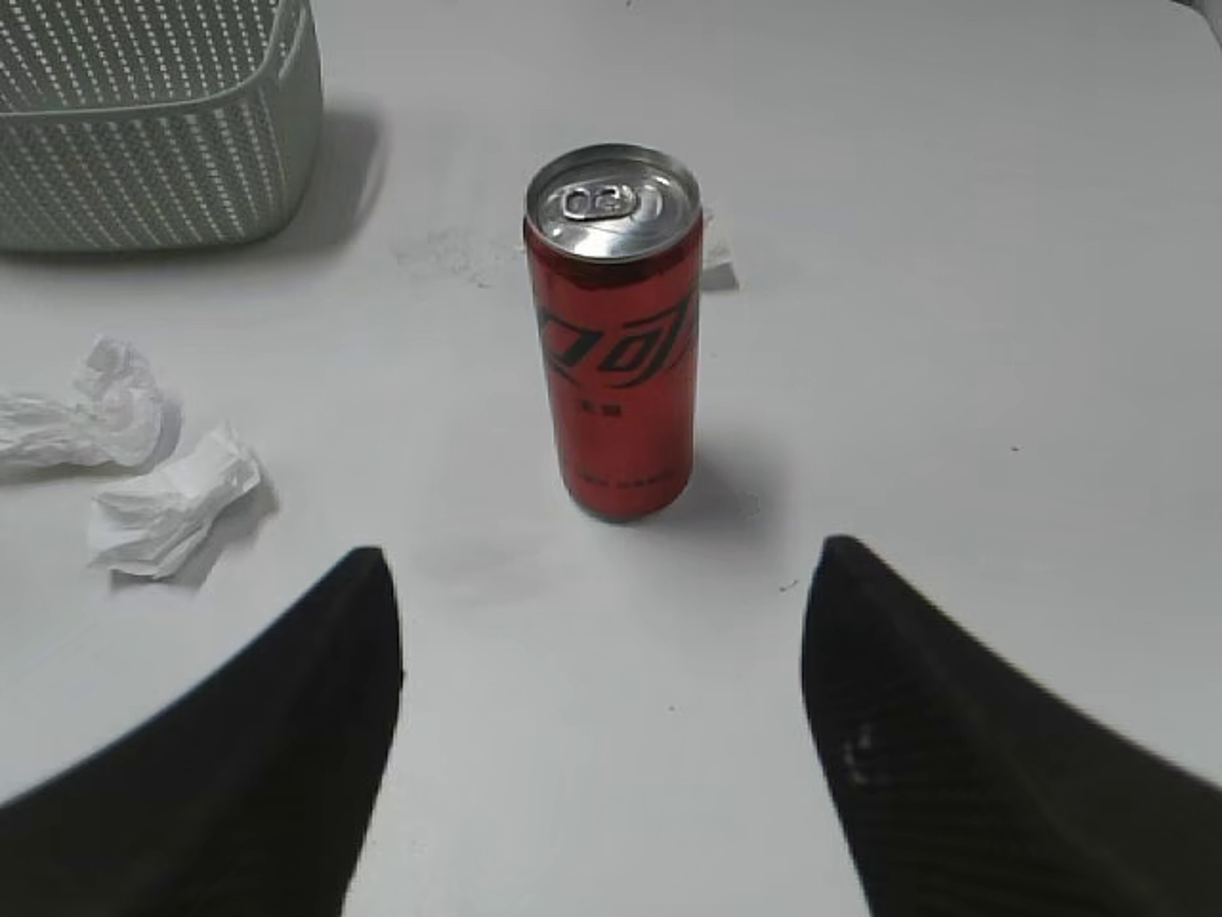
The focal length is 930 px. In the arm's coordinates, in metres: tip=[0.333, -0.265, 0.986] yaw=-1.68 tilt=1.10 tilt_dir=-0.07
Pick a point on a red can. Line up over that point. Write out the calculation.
Red can: pixel (613, 230)
Spot straight below the gripper: below the image
Offset right in the image ≈ -0.001 m
Offset up in the image ≈ 0.161 m
Image right, in the arm's axes = (cos(yaw), sin(yaw)) = (cos(-1.68), sin(-1.68)) = (-0.109, -0.994)
Image up, in the arm's axes = (-sin(yaw), cos(yaw)) = (0.994, -0.109)
Move = offset right * image right + offset up * image up = -0.001 * (-0.109, -0.994) + 0.161 * (0.994, -0.109) = (0.160, -0.017) m
Goal = tip + move = (0.333, -0.265) + (0.160, -0.017) = (0.493, -0.282) m
Distance to move = sqrt(0.160^2 + (-0.017)^2) = 0.161 m
Already lined up (within 0.02 m)? 0.161 >= 0.02, so no
